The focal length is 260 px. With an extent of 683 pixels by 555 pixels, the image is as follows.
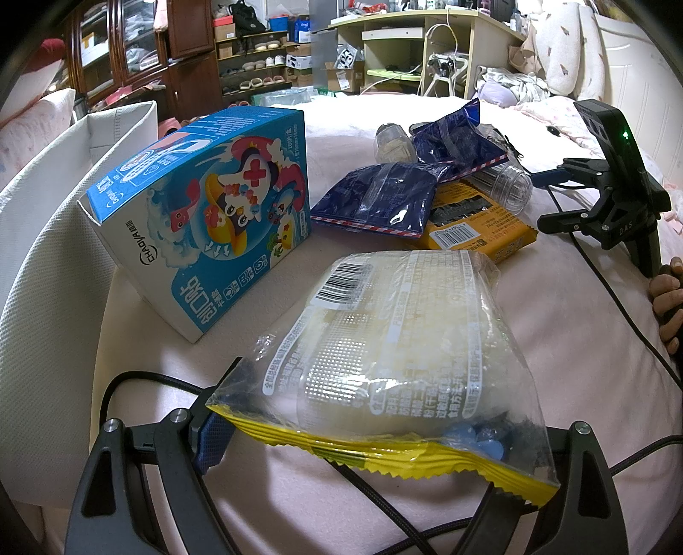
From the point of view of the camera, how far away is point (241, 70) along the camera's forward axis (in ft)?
6.547

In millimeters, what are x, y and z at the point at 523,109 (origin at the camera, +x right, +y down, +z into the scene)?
(681, -674, 663)

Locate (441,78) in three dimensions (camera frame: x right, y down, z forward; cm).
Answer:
(47.7, -103.2, 94.6)

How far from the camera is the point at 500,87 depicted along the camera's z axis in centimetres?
70.5

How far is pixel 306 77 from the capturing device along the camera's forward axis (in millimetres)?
2159

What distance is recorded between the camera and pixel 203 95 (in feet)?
6.245

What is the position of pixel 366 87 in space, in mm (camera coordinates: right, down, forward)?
(145, -1363, 1439)

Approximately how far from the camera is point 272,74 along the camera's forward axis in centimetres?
225.8

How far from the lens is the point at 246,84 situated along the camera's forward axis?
2188mm

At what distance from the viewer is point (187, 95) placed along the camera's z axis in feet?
5.790

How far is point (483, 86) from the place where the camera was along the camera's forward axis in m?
0.755

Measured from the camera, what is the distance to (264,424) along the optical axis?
6.5 cm
